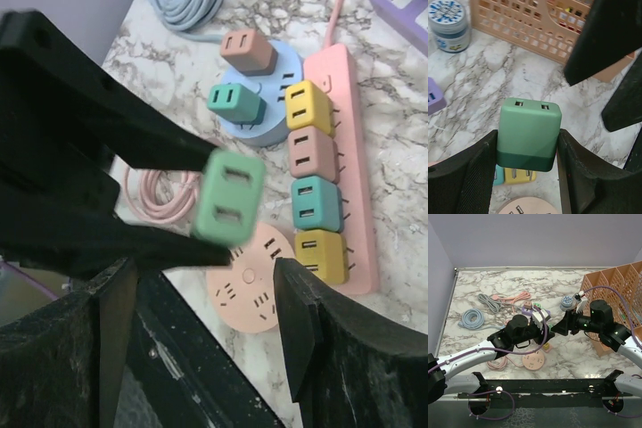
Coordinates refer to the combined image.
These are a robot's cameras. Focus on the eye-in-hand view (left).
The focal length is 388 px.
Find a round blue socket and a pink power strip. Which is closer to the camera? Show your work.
Round blue socket: pixel (273, 89), depth ~ 39.2 cm
Pink power strip: pixel (356, 177), depth ~ 32.5 cm
Compare the depths: 32.5 < 39.2
Answer: pink power strip
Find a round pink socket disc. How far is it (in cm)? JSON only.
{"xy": [249, 275], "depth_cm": 37.5}
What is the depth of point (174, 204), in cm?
47.3
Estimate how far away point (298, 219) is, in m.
0.301
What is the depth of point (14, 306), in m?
0.734
